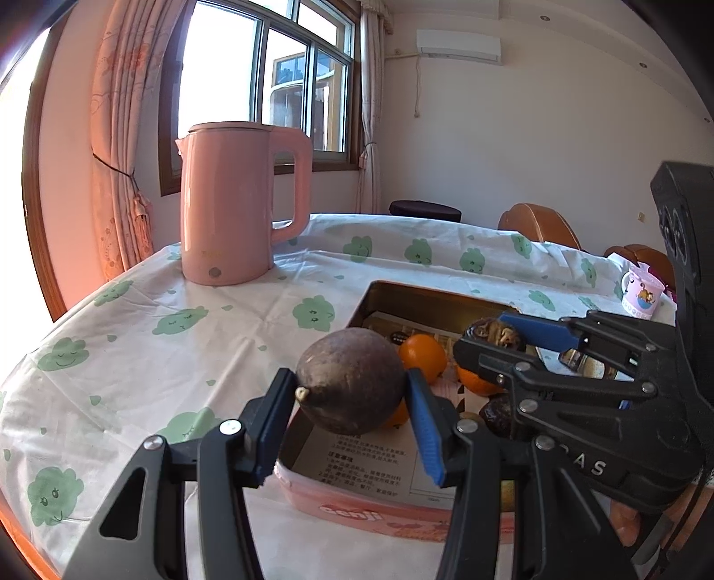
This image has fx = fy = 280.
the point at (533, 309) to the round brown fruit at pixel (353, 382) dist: 0.33 m
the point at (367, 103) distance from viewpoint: 1.82 m
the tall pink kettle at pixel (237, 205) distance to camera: 0.31 m
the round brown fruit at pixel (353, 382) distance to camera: 0.10 m
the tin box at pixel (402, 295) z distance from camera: 0.26 m
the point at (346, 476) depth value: 0.13 m
